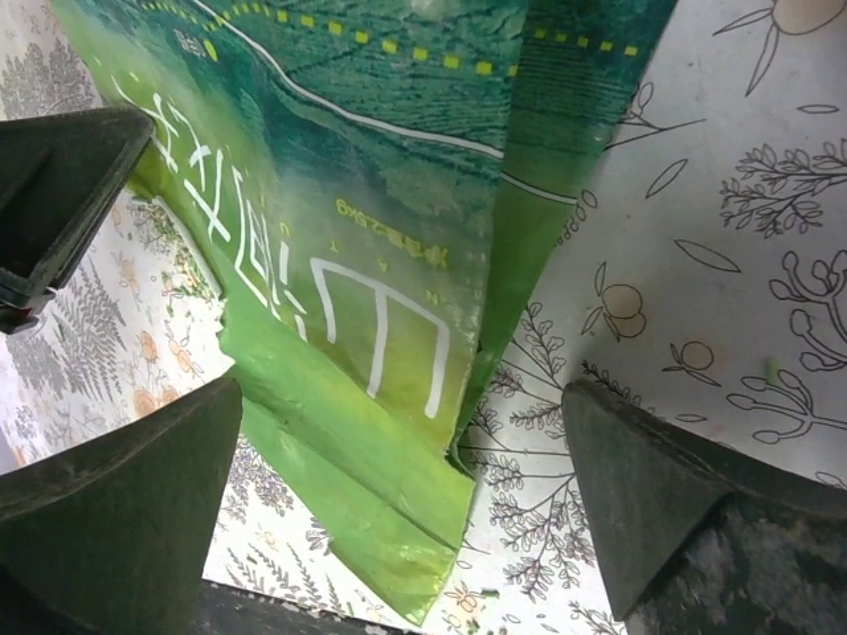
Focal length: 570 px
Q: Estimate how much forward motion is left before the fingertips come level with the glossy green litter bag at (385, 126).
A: 0.5 centimeters
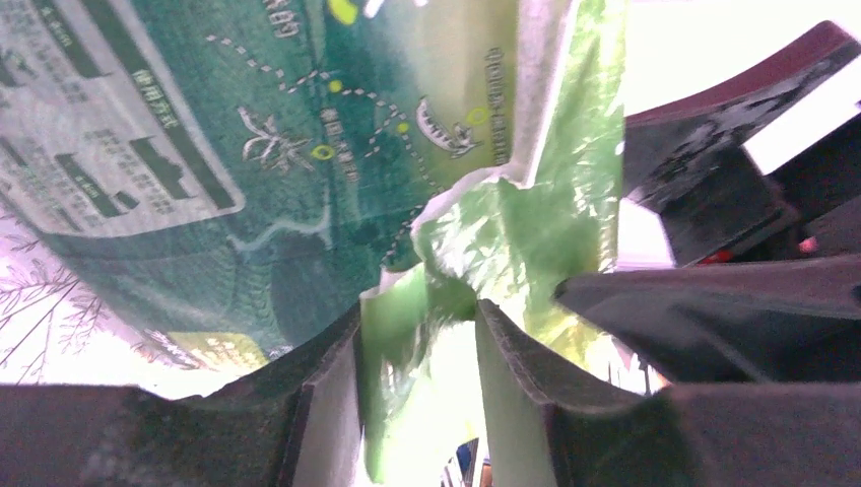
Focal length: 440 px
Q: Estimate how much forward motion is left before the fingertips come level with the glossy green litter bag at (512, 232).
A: 1.4 centimeters
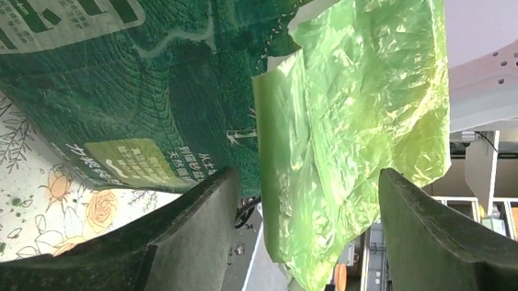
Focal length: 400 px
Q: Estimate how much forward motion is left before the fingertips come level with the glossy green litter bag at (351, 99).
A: 2.3 centimeters
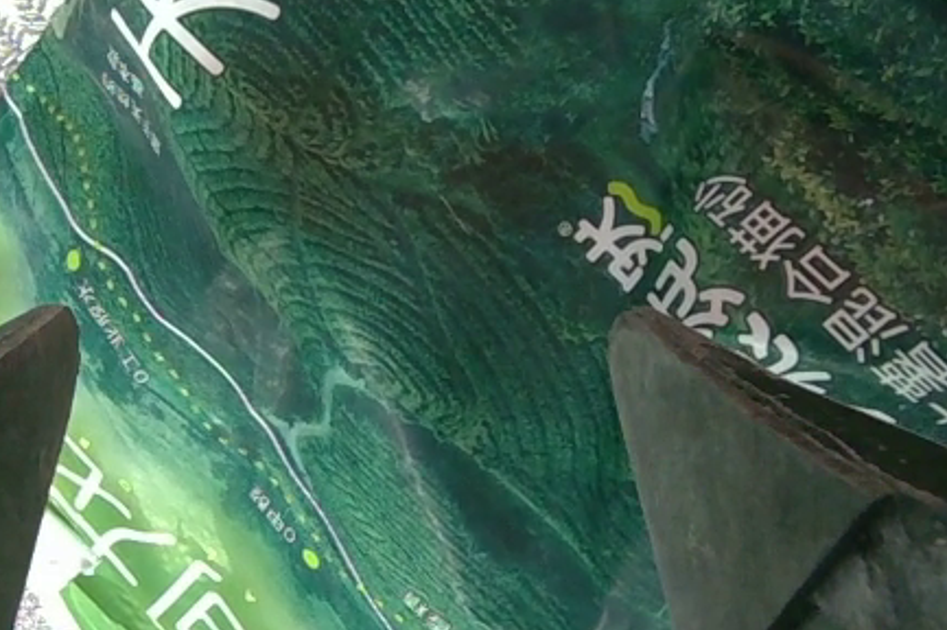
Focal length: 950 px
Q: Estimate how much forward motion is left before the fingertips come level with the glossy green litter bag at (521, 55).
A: 5.5 centimeters
